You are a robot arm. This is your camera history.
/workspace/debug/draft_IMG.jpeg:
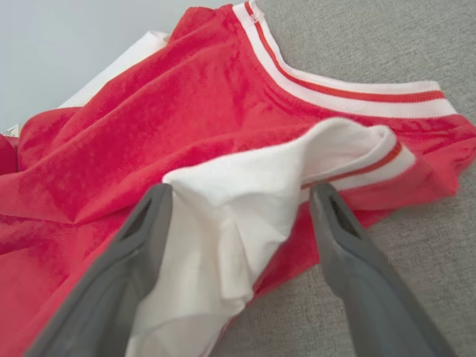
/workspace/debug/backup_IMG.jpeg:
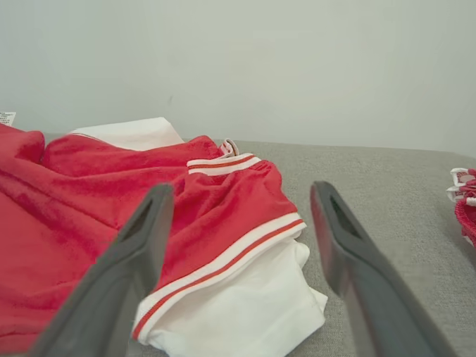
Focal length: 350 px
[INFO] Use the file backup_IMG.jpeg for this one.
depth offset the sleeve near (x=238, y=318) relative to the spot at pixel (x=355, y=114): -43.2 cm
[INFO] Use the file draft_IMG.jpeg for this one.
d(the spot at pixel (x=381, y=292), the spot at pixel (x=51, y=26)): 57.0 cm
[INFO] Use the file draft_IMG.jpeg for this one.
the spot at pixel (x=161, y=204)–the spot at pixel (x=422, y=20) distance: 17.4 cm
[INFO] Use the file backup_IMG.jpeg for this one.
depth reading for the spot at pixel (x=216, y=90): 63.4 cm
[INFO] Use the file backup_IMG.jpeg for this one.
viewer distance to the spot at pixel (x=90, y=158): 33.0 cm
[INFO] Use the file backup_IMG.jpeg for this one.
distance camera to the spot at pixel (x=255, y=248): 24.4 cm
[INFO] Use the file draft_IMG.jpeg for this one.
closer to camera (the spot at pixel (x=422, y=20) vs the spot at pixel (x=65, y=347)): the spot at pixel (x=65, y=347)
